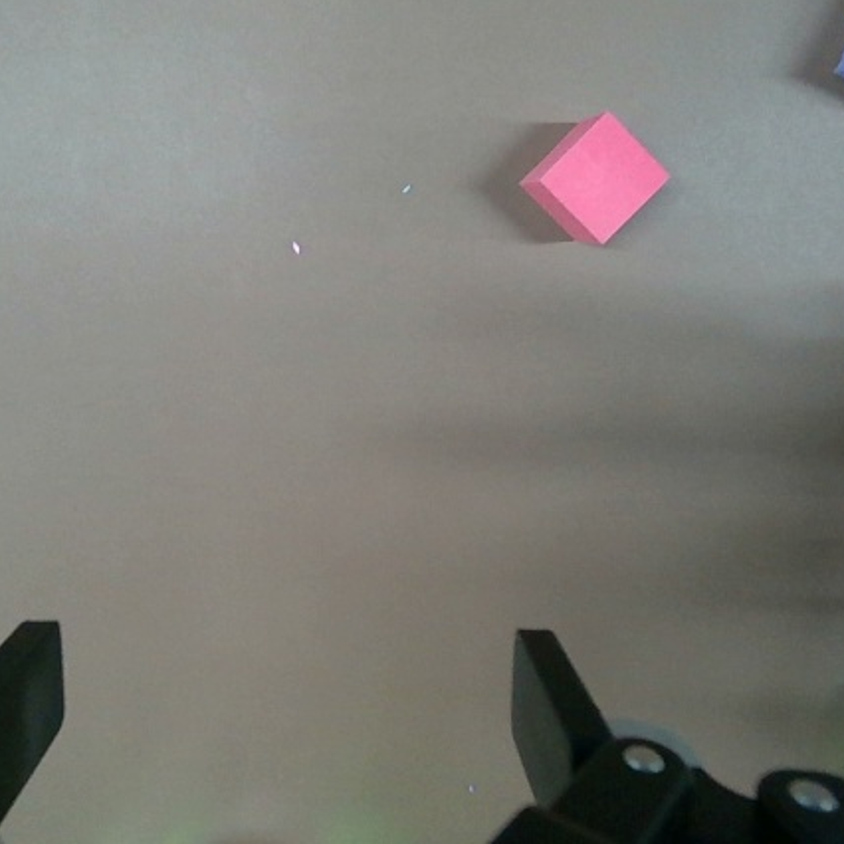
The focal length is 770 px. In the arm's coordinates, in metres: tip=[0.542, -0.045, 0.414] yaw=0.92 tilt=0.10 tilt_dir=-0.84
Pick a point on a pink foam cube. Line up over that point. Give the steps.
Pink foam cube: at (601, 175)
Spot straight below the gripper: (333, 358)
Error right in the picture ≈ 0.176 m
Error up in the picture ≈ 0.127 m
Picture right, in the arm's axes = (cos(yaw), sin(yaw)) = (cos(0.92), sin(0.92)) = (0.606, 0.796)
Picture up, in the arm's axes = (-sin(yaw), cos(yaw)) = (-0.796, 0.606)
Move = error right · picture right + error up · picture up = 0.176 · (0.606, 0.796) + 0.127 · (-0.796, 0.606) = (0.006, 0.217) m
New position = tip + move = (0.542, -0.045) + (0.006, 0.217) = (0.548, 0.172) m
Distance to move = √(0.006² + 0.217²) = 0.217 m
Already lined up (within 0.02 m)? 0.217 ≥ 0.02, so no
